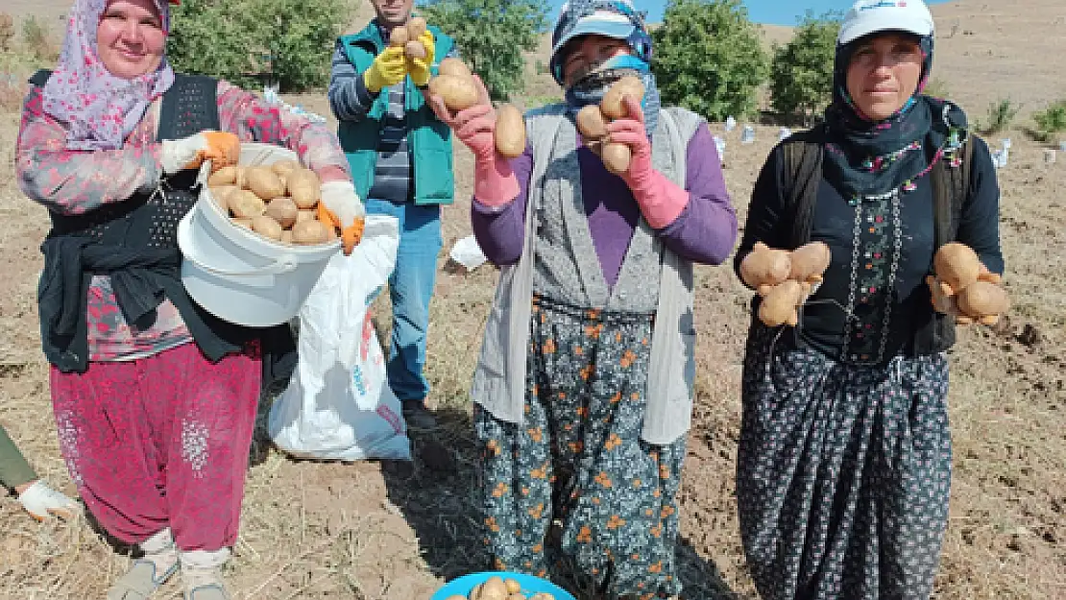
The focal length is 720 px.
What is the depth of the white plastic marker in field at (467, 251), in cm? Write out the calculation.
Edge pixels: (456, 240), (474, 270)
Real span ≈ 23.9 cm
Span in pixels = sqrt((474 - 456)^2 + (270 - 240)^2) = 35 px
Distance from the camera = focal length * real span / span in pixels = 720 * 23.9 / 35 = 491.7 cm
